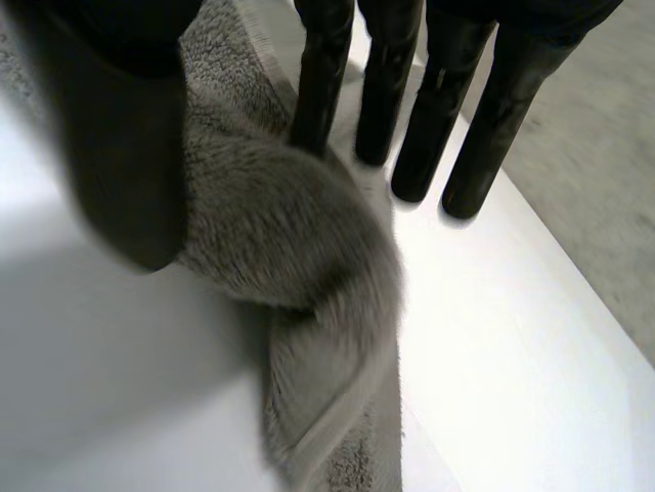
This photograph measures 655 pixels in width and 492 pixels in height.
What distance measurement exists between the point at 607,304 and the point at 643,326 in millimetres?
52

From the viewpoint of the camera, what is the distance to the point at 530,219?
592 millimetres

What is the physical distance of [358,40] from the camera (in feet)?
1.924

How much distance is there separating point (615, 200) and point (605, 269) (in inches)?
4.05

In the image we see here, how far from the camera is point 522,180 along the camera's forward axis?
0.635m

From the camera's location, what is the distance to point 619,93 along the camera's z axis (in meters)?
0.542

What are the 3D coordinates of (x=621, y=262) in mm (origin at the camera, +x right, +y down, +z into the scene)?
(434, 30, 582)

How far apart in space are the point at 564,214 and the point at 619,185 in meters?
0.079

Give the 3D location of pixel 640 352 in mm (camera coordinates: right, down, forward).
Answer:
(467, 161, 589)

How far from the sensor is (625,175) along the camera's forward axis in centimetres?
55.8

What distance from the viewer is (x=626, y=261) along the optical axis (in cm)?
57.9

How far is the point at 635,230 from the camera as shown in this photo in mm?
565

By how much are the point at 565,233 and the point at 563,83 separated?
22.0 centimetres

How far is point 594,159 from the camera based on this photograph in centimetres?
57.5

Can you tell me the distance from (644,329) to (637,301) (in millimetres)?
43

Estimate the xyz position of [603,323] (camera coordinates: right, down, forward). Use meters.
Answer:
(0.390, 0.113, 0.558)

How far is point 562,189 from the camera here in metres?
0.605
